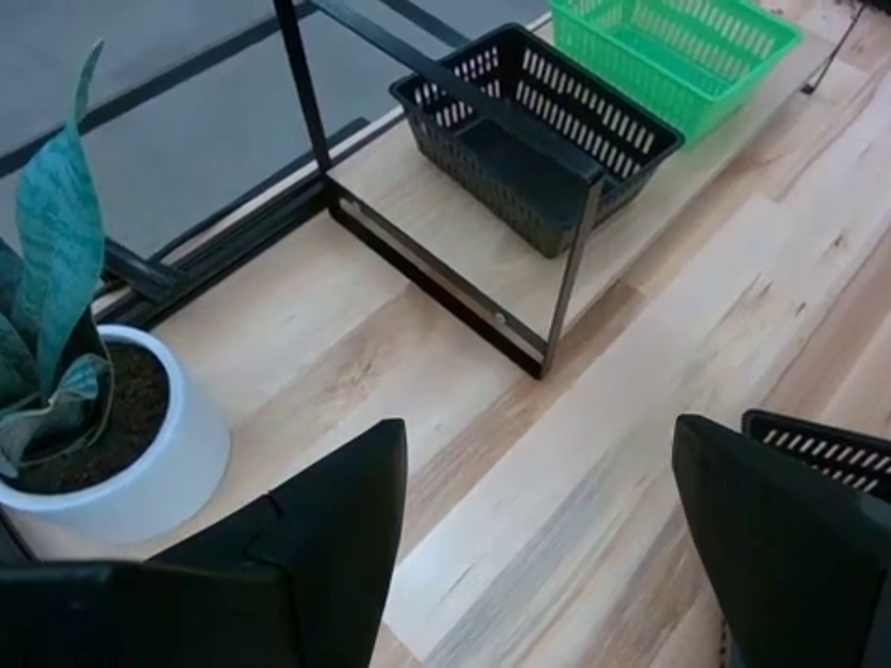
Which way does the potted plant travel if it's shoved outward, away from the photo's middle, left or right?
left
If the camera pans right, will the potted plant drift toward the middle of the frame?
no
